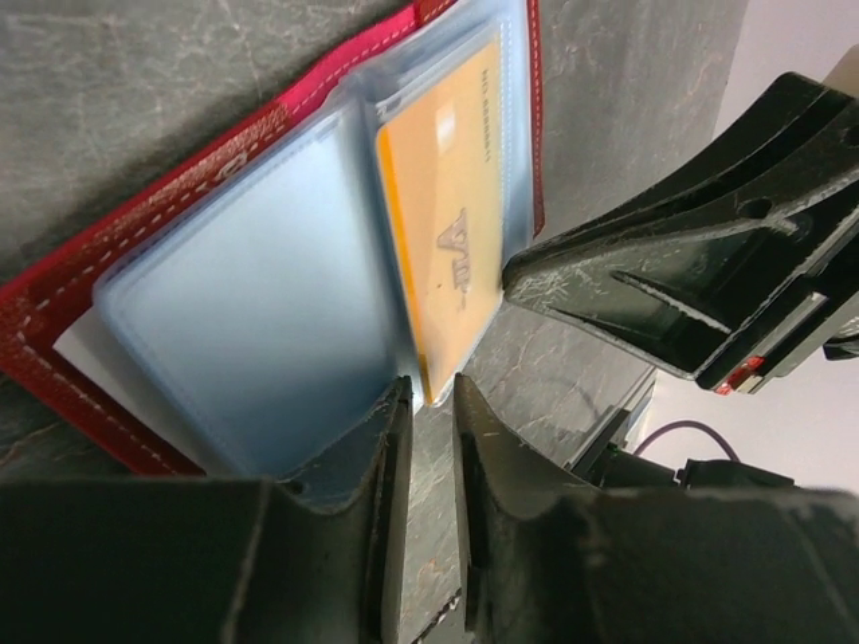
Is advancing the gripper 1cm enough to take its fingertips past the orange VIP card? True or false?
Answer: False
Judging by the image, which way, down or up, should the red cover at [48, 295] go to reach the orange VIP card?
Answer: up
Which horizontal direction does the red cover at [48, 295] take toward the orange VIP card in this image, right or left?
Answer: right
